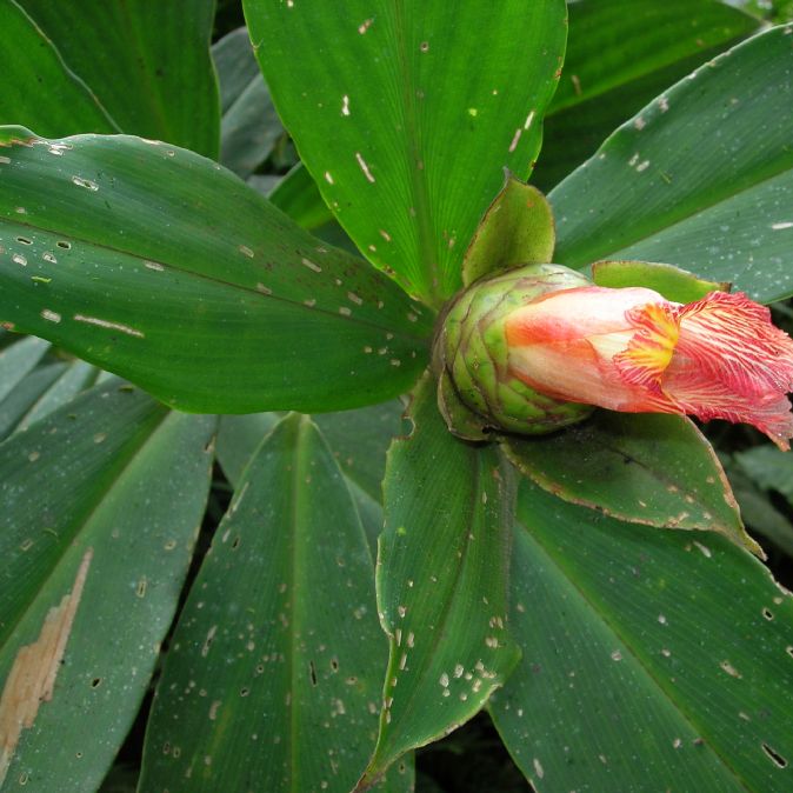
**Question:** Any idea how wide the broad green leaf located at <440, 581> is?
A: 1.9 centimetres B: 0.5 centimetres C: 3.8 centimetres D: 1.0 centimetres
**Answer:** C

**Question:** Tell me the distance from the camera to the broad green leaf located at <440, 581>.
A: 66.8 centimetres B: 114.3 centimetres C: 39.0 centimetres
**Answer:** C

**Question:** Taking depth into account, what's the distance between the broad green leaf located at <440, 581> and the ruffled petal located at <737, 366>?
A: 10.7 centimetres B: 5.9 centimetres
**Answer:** A

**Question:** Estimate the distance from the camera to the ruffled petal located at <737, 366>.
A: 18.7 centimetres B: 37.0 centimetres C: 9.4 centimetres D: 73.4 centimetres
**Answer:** B

